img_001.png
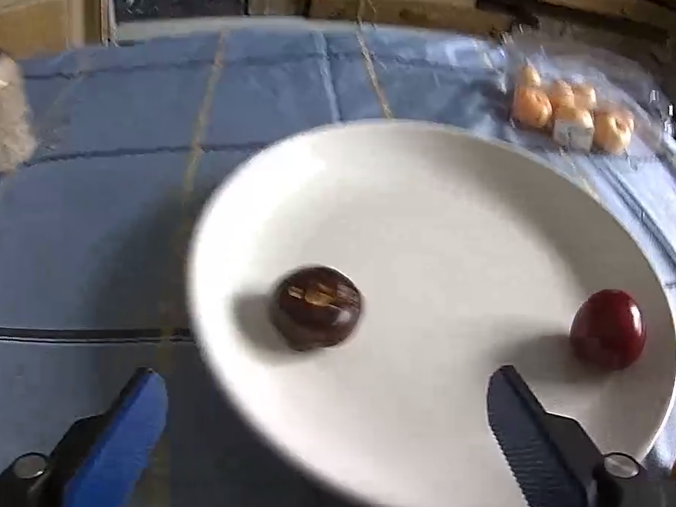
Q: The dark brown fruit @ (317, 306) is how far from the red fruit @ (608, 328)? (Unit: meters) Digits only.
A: 0.144
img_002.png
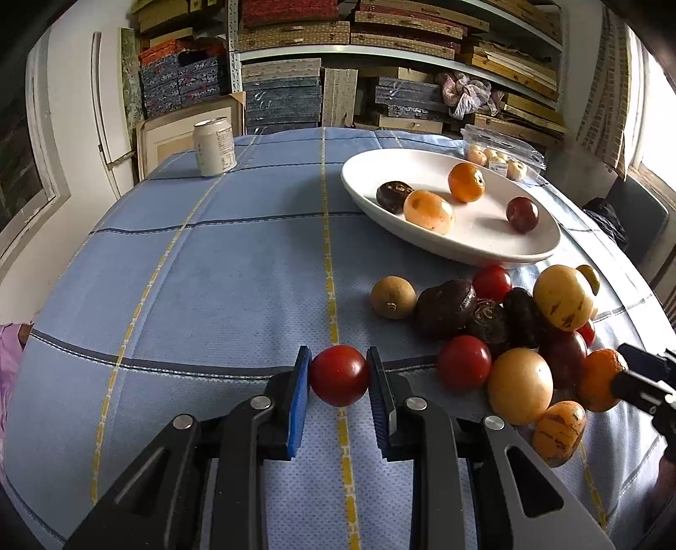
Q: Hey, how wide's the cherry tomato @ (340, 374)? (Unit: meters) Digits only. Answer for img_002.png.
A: 0.028
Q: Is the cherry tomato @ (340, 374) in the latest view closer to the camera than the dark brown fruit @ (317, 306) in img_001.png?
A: Yes
